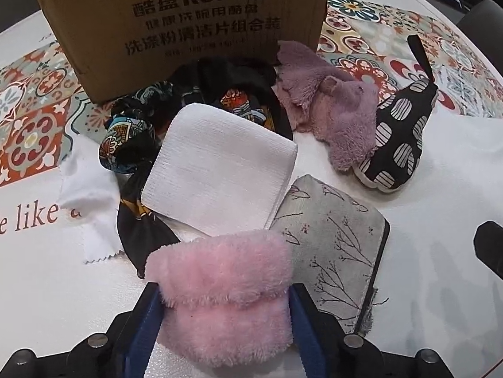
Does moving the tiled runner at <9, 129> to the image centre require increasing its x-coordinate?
yes
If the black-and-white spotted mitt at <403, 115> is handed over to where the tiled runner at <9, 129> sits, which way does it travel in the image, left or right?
left
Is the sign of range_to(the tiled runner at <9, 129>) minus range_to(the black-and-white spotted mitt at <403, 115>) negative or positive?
positive
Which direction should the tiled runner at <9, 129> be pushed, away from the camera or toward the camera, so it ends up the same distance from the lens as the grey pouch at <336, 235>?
toward the camera
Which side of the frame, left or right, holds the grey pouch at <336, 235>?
right
